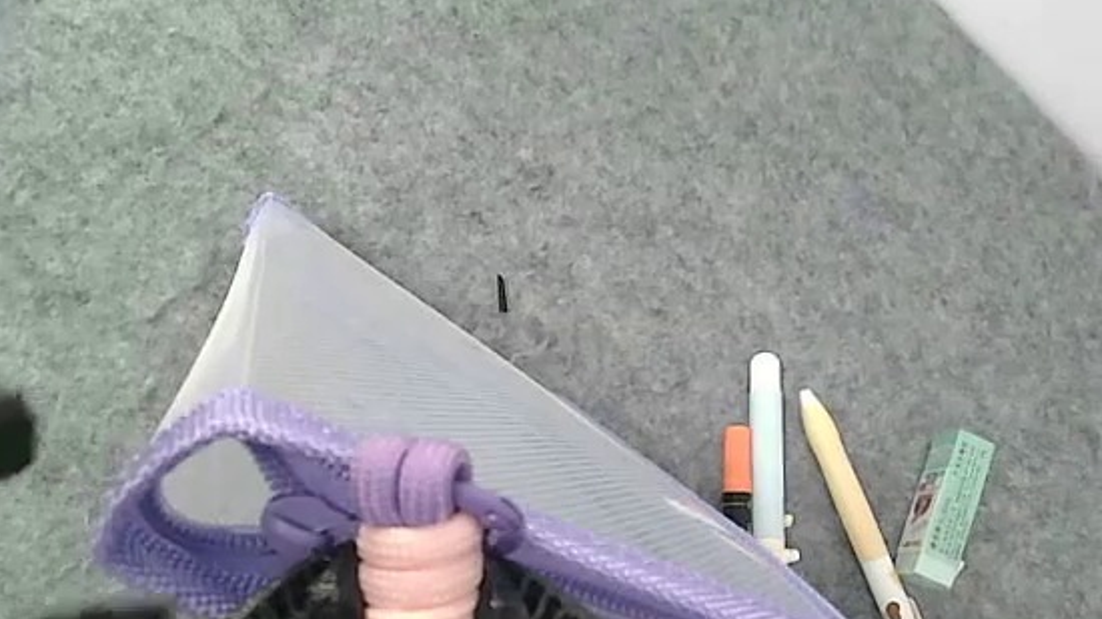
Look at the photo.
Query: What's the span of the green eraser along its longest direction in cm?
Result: 6.0 centimeters
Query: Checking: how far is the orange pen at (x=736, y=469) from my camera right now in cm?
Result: 33.2 centimeters
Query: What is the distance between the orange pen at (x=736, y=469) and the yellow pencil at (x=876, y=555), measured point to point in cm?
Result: 6.0 centimeters
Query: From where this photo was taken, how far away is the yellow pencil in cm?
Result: 33.3 centimeters
